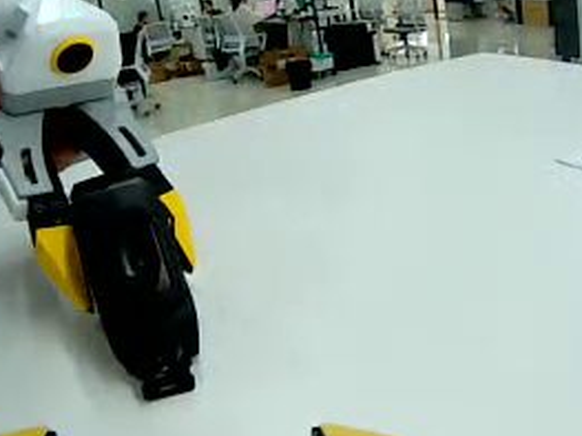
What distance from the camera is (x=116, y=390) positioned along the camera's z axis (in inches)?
7.81

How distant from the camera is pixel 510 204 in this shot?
1.068 ft

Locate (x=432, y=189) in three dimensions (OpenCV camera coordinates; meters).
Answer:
(0.115, -0.022, 0.365)

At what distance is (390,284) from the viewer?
25.8cm

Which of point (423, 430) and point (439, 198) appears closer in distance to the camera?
point (423, 430)

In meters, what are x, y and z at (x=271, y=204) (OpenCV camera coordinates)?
(-0.016, -0.011, 0.373)

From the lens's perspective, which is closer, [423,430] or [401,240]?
[423,430]

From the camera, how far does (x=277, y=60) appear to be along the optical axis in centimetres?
435.8

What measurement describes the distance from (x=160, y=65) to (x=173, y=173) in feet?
17.205

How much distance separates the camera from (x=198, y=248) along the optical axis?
0.321 metres

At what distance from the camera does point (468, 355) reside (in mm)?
200

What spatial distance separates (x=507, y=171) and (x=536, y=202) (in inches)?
2.52

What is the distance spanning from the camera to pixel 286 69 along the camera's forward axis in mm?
4281

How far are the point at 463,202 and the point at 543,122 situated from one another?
250 millimetres

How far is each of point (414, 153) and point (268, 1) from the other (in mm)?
5292

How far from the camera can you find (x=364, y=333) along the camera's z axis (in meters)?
0.224

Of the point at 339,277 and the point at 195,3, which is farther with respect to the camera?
the point at 195,3
